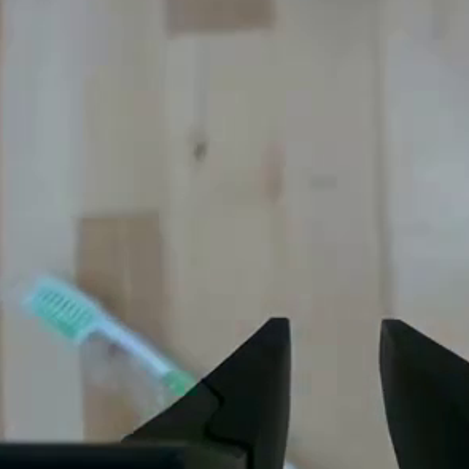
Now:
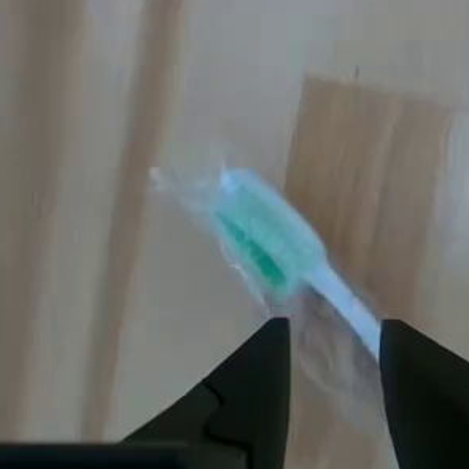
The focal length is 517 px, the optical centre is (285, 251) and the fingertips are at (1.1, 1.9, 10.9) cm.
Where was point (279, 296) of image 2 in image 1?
[74, 344]
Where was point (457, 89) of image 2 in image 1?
[156, 201]
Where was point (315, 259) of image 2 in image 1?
[97, 317]
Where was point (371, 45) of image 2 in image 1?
[105, 186]
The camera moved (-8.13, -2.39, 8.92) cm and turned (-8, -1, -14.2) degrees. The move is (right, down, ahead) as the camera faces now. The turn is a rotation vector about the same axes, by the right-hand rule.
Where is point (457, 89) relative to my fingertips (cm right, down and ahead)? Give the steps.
Same point in image 1: (156, 201)
Lens distortion: small
Corrected for the turn = (156, 201) rotated by (8, 1, 14.2) degrees = (188, 98)
Parallax in x = 188 − 457 = -269 px
Pixels from centre = 188 − 285 = -97 px
Depth = (focal length × move right − pixels from centre × move ahead) / parallax = (517 × (-8.13) − (-97) × 8.92) / (-269) = (-4203.21 − (-865.24)) / (-269) = -3337.97 / (-269) = 12.4 cm
Right of the camera = (x − centre x) × depth / focal length = (457 − 285) × 12.4 / 517 = 4.1 cm
Down from the camera = (y − centre y) × depth / focal length = (89 − 251) × 12.4 / 517 = -3.9 cm
Offset = (right, down, depth) − fingertips = (4.1, -3.9, 12.4) − (1.1, 1.9, 10.9) = (3.0, -5.8, 1.5) cm
Would closing now pinch that exact spot? no
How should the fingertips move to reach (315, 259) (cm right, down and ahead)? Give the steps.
Same point in image 1: (97, 317)
Lens distortion: small
Corrected for the turn = (97, 317) rotated by (8, 1, 14.2) degrees = (106, 198)
Parallax in x = 106 − 315 = -209 px
Pixels from centre = 106 − 285 = -179 px
Depth = (focal length × move right − pixels from centre × move ahead) / parallax = (517 × (-8.13) − (-179) × 8.92) / (-209) = (-4203.21 − (-1596.68)) / (-209) = -2606.53 / (-209) = 12.5 cm
Right of the camera = (x − centre x) × depth / focal length = (315 − 285) × 12.5 / 517 = 0.7 cm
Down from the camera = (y − centre y) × depth / focal length = (259 − 251) × 12.5 / 517 = 0.2 cm
Offset = (right, down, depth) − fingertips = (0.7, 0.2, 12.5) − (1.1, 1.9, 10.9) = (-0.4, -1.7, 1.6) cm
Would closing now pinch that exact spot? no
